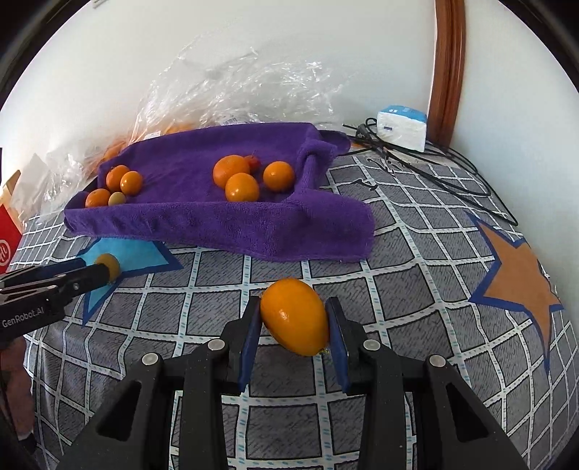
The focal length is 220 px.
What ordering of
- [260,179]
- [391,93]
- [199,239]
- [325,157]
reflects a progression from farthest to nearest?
[391,93]
[260,179]
[325,157]
[199,239]

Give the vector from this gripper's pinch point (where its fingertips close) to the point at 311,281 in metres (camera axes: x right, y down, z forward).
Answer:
(0.011, -0.013, 0.021)

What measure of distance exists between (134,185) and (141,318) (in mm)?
186

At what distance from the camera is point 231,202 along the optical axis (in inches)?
6.09

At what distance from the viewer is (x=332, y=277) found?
15.1 cm

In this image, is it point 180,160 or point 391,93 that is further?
point 391,93

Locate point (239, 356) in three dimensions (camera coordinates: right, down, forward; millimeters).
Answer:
(-20, 40, 72)

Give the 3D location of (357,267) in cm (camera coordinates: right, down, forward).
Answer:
(4.6, 1.5, 15.5)

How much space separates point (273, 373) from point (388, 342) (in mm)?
70

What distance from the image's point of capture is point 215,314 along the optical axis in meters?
0.13

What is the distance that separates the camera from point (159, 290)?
147 mm

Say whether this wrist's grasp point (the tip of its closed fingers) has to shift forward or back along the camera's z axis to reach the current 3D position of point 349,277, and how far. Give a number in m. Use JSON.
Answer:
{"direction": "forward", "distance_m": 0.021}

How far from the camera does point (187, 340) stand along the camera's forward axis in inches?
4.74

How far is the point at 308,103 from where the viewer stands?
0.35 meters

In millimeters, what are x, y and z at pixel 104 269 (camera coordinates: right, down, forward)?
(-157, 19, 135)

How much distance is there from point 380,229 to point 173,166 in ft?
0.94

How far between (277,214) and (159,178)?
0.708ft

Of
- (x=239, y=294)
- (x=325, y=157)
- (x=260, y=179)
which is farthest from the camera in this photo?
(x=260, y=179)

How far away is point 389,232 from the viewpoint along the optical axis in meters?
0.17

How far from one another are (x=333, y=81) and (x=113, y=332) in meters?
0.46

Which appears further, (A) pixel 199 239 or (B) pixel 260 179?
(B) pixel 260 179

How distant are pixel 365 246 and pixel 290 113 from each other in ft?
1.05

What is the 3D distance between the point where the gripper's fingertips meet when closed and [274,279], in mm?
30

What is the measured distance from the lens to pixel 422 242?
16.6cm

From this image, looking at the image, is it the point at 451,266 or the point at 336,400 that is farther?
the point at 451,266

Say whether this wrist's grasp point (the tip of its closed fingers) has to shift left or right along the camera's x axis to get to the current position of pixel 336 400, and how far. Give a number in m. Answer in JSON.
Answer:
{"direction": "right", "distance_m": 0.022}

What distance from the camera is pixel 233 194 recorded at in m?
0.19
